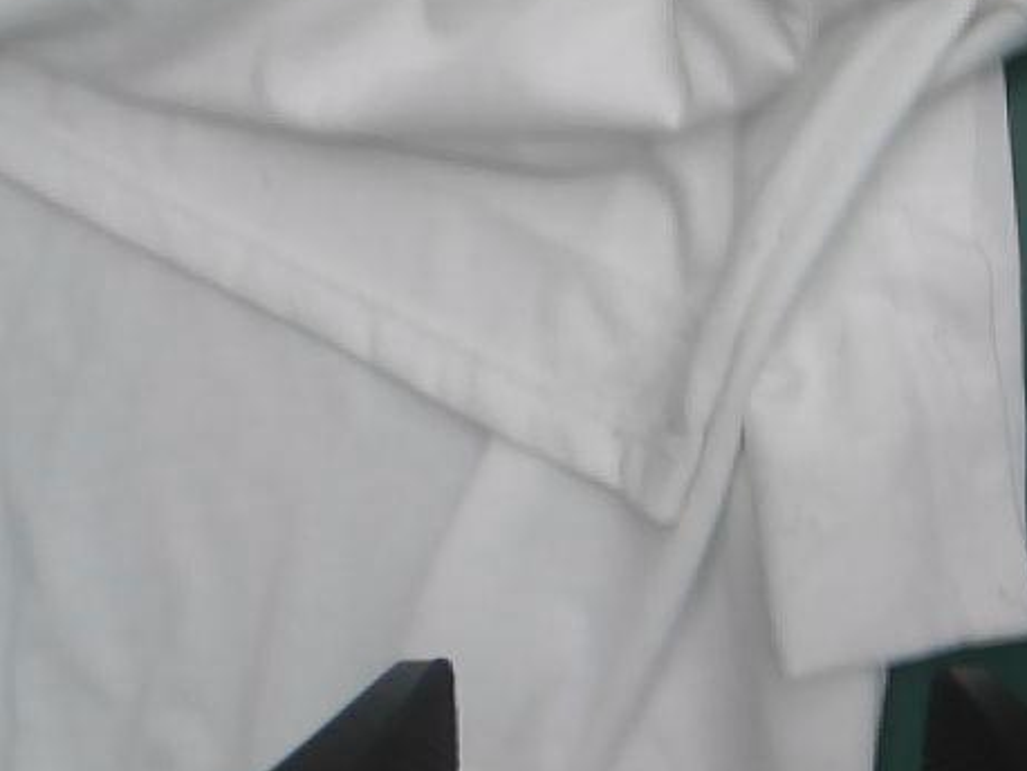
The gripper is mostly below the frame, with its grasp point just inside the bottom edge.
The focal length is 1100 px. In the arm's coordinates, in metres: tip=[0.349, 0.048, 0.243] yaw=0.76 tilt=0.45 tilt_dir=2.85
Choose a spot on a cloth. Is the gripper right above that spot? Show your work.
Cloth: pixel (646, 438)
Spot straight below the gripper: (822, 606)
Offset right in the picture ≈ -0.046 m
Offset up in the picture ≈ 0.040 m
Picture right, in the arm's axes = (cos(yaw), sin(yaw)) = (cos(0.76), sin(0.76)) = (0.725, 0.689)
Picture up, in the arm's axes = (-sin(yaw), cos(yaw)) = (-0.689, 0.725)
Move = offset right × picture right + offset up × picture up = -0.046 × (0.725, 0.689) + 0.040 × (-0.689, 0.725) = (-0.061, -0.003) m
New position = tip + move = (0.349, 0.048) + (-0.061, -0.003) = (0.288, 0.045) m
Length of the move = √((-0.061)² + (-0.003)²) = 0.061 m
Lined up (within 0.02 m)? 0.061 ≥ 0.02, so no
